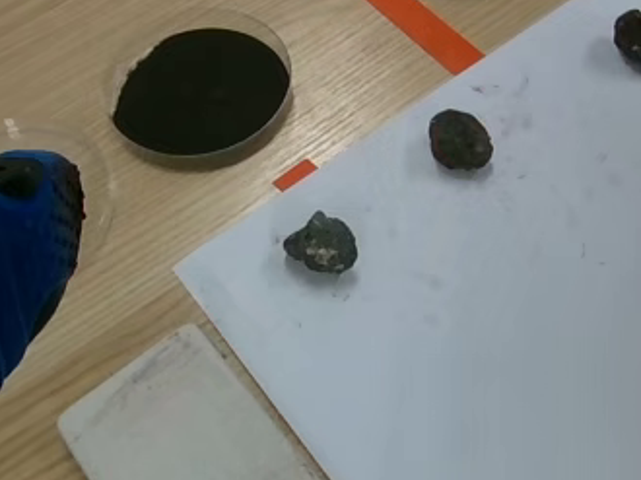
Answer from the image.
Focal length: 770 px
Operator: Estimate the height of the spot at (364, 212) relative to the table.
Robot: Approximately 0cm.
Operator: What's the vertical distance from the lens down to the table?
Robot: Approximately 28cm.
